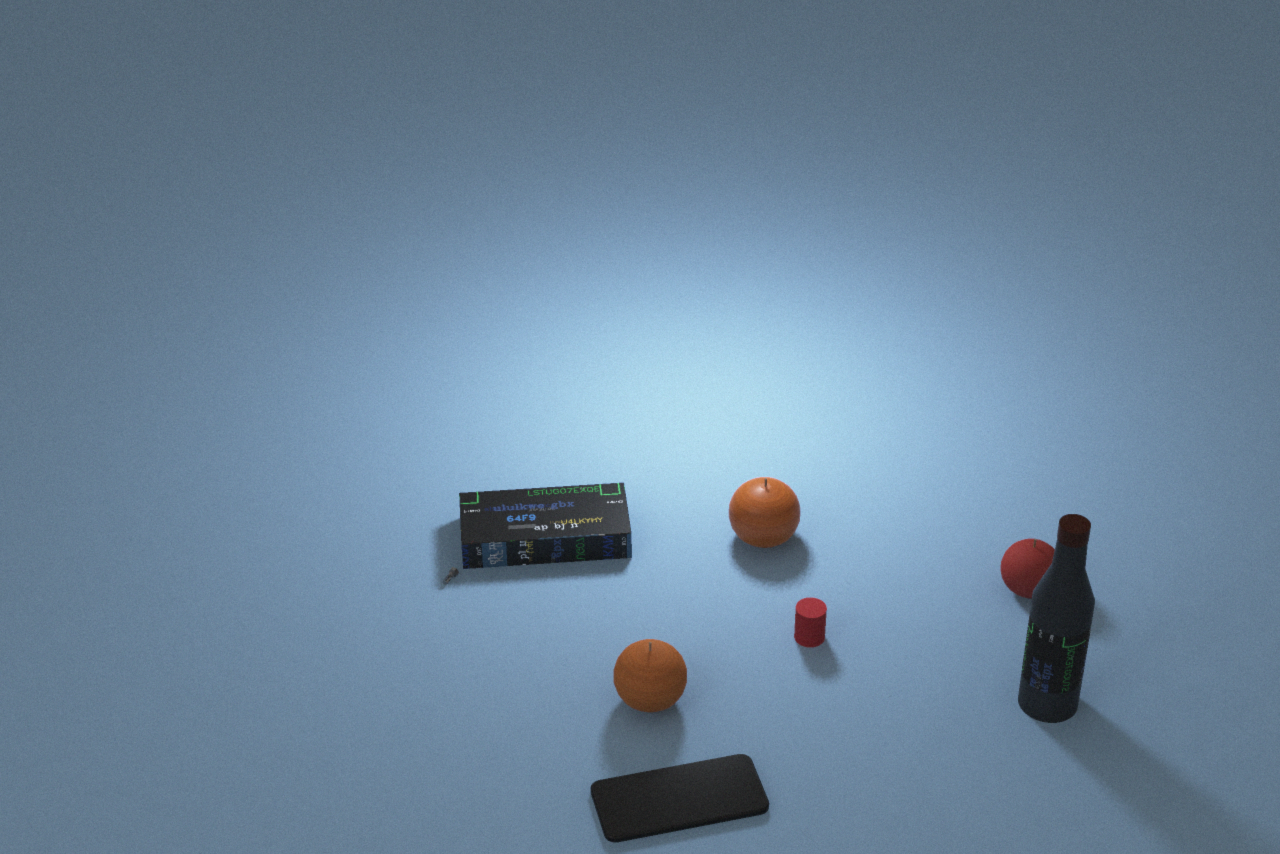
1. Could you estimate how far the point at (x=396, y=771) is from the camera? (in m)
2.04 m
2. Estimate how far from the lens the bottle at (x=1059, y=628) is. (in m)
2.02 m
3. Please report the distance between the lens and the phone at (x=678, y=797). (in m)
2.00 m
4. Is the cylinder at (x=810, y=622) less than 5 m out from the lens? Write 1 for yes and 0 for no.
1
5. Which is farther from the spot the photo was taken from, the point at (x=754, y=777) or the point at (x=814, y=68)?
the point at (x=814, y=68)
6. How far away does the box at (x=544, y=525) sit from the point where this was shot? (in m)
2.29 m
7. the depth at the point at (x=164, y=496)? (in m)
2.39 m
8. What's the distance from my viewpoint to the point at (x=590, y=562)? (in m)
2.29 m
